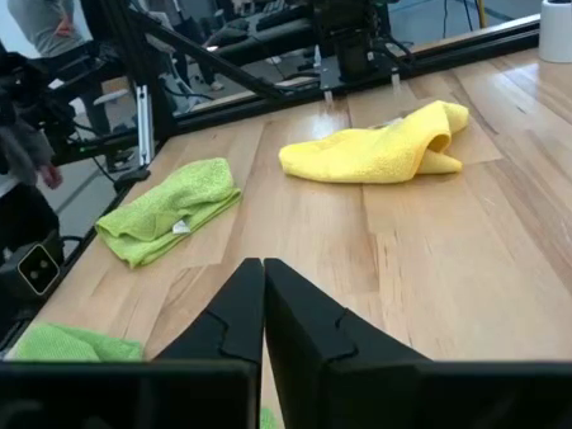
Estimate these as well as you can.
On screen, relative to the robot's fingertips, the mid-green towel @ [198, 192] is higher.
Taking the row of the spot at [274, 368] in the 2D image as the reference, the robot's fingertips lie above it.
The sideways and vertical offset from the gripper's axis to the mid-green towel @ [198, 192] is 48 mm left and 107 mm down.
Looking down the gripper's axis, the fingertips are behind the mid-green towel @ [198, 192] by 372 mm.
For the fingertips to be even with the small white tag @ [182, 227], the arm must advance 321 mm.
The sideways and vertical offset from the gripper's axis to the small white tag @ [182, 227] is 63 mm left and 130 mm down.
